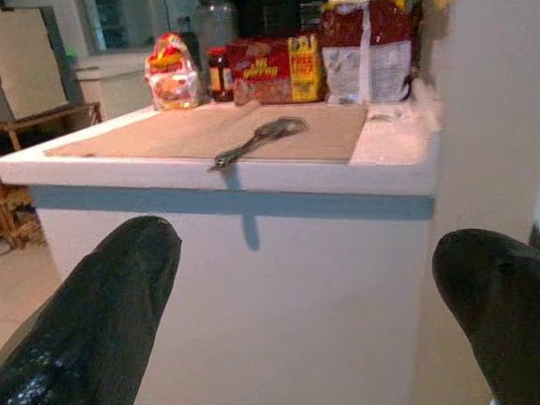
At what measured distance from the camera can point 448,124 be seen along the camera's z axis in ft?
1.241

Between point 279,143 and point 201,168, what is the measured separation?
0.332 feet

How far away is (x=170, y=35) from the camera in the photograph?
82.3 cm

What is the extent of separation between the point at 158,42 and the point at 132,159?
0.423 metres

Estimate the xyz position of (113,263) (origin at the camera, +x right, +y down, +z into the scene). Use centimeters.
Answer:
(-2.9, 1.1, 7.5)

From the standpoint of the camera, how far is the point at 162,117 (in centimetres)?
75.3

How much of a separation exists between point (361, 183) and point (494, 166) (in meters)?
0.126

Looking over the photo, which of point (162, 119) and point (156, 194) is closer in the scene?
point (156, 194)

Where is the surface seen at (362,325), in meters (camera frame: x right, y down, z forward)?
(0.118, 0.158, 0.515)

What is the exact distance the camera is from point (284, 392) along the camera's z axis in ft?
1.981

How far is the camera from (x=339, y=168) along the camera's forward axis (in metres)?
0.425

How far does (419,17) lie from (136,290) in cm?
72.1

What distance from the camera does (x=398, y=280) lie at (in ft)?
1.556

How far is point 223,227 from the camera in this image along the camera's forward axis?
0.513 metres

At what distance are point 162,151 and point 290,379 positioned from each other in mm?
369

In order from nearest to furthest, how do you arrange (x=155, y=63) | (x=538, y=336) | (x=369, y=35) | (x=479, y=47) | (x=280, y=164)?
1. (x=538, y=336)
2. (x=479, y=47)
3. (x=280, y=164)
4. (x=369, y=35)
5. (x=155, y=63)

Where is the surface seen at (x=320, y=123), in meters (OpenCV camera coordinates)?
(0.074, -0.115, 0.594)

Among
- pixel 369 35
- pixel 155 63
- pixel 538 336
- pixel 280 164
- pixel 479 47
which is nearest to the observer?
pixel 538 336

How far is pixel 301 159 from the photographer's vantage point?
44.0 cm

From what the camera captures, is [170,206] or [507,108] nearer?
[507,108]

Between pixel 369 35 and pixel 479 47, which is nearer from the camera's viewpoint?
pixel 479 47

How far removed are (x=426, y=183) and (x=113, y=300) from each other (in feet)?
1.265

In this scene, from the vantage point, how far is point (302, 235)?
0.487 m
